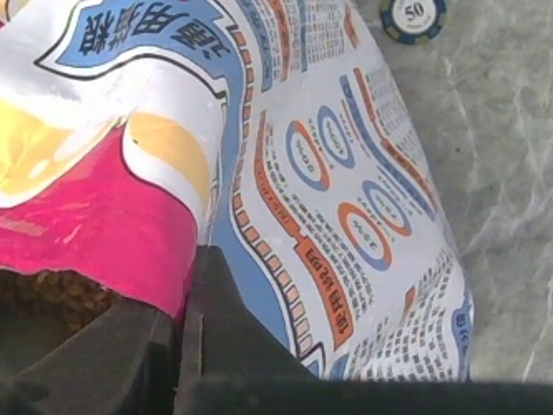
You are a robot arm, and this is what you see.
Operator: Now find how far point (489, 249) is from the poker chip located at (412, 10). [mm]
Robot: about 157 mm
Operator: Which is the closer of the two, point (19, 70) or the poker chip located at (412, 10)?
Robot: point (19, 70)
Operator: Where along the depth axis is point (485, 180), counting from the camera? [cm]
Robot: about 46.2 cm
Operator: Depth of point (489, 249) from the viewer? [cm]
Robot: about 46.7 cm
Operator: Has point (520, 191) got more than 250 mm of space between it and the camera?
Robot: yes
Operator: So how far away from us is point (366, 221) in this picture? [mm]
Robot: about 237 mm
